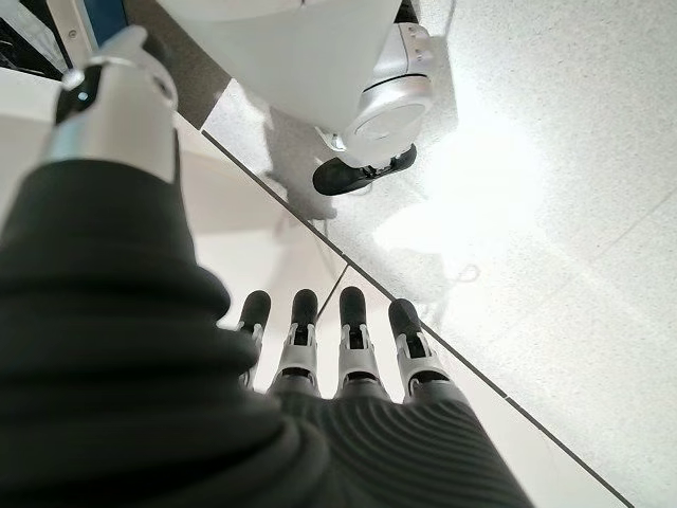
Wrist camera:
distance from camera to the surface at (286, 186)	24 in
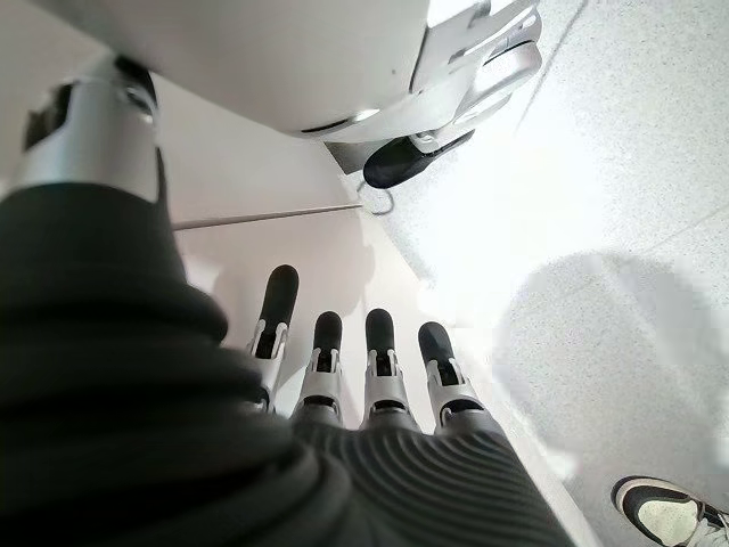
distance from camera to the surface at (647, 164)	20 in
